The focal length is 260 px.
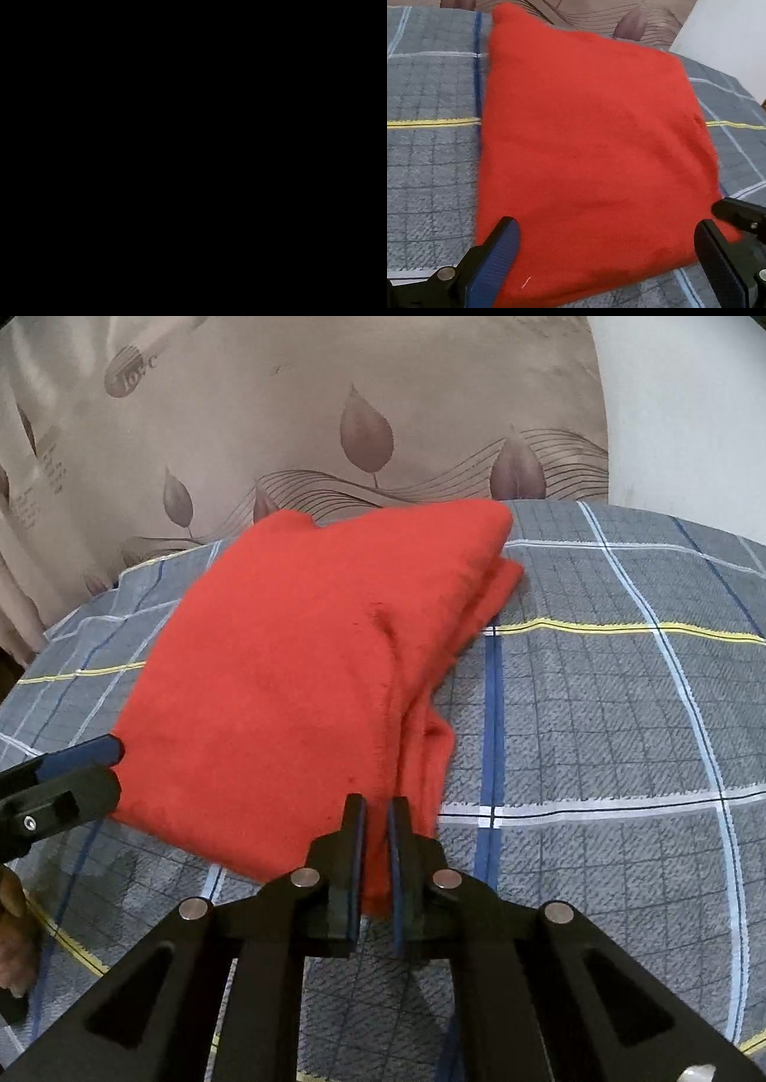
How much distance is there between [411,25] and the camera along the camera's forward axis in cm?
25.6

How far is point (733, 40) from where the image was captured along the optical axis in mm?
471

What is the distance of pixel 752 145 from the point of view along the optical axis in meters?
0.358

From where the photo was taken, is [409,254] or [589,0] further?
[589,0]

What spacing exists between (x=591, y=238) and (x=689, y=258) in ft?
0.247

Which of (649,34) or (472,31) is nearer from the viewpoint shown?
(472,31)

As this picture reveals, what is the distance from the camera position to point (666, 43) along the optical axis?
0.444m

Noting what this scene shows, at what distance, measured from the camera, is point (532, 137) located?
17.1 centimetres

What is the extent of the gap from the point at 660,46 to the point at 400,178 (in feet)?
1.525

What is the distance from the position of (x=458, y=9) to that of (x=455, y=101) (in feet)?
0.647

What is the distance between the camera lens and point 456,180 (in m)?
0.157

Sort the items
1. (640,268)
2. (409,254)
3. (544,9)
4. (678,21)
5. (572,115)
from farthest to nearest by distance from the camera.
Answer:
(678,21)
(544,9)
(572,115)
(640,268)
(409,254)

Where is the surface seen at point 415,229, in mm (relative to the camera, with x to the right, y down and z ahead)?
(-92, 42, 123)

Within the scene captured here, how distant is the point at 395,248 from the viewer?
0.109 meters

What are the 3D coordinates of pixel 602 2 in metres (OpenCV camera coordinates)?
(0.035, -0.230, 0.349)

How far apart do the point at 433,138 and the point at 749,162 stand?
15.08 inches

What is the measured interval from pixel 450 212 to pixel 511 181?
42 millimetres

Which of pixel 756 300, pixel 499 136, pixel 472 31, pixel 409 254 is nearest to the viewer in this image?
pixel 756 300

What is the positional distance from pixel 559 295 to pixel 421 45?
0.286 meters

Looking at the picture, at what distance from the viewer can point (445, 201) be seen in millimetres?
143

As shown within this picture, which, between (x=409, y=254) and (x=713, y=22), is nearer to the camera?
(x=409, y=254)

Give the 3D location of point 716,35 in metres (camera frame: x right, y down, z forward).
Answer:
(0.291, -0.253, 0.452)

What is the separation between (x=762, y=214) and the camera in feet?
0.500
